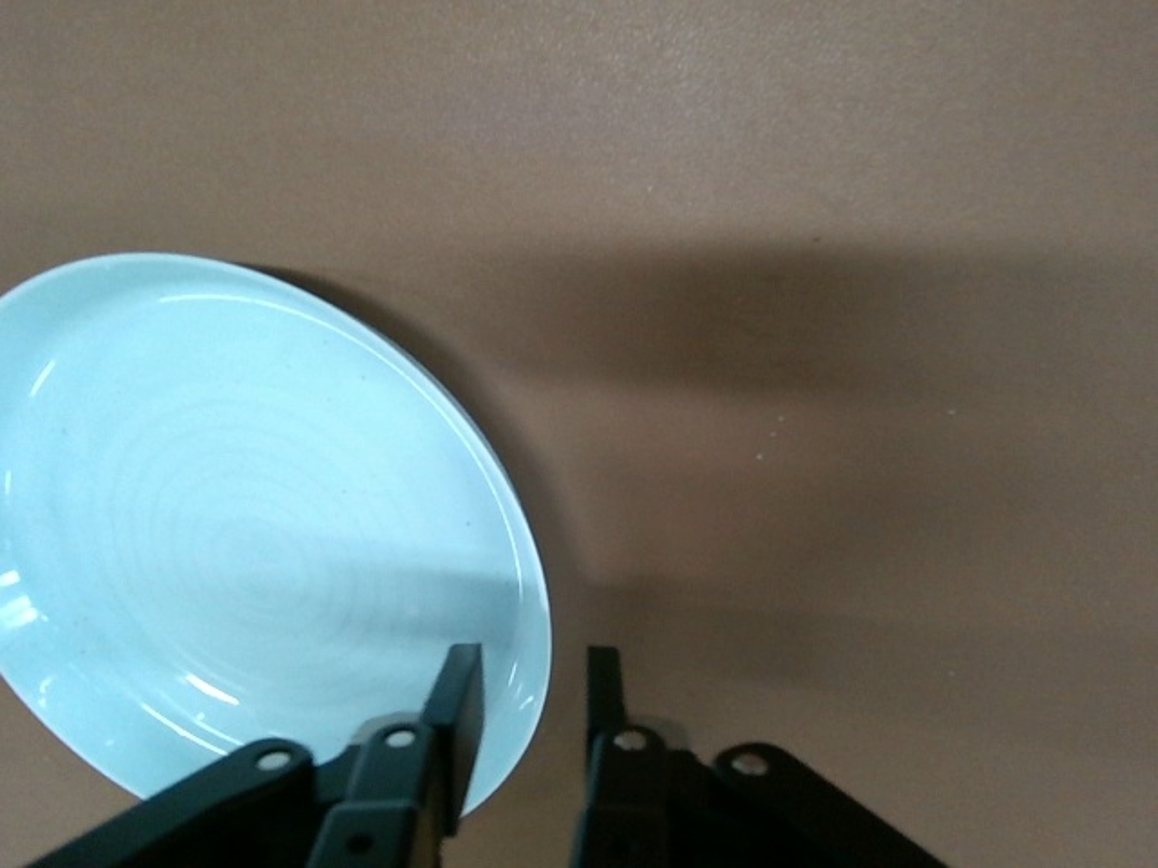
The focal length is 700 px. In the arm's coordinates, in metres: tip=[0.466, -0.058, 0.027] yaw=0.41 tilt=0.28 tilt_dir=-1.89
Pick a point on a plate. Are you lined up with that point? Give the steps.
Plate: at (259, 523)
Spot straight below the gripper: (553, 648)
Gap right in the picture ≈ -0.089 m
Gap up in the picture ≈ 0.022 m
Picture right, in the arm's axes = (cos(yaw), sin(yaw)) = (cos(0.41), sin(0.41)) = (0.917, 0.399)
Picture up, in the arm's axes = (-sin(yaw), cos(yaw)) = (-0.399, 0.917)
Move = gap right × picture right + gap up × picture up = -0.089 × (0.917, 0.399) + 0.022 × (-0.399, 0.917) = (-0.090, -0.015) m
Target = tip + move = (0.466, -0.058) + (-0.090, -0.015) = (0.376, -0.073) m
Length of the move = √((-0.090)² + (-0.015)²) = 0.091 m
Lined up (within 0.02 m)? 0.091 ≥ 0.02, so no
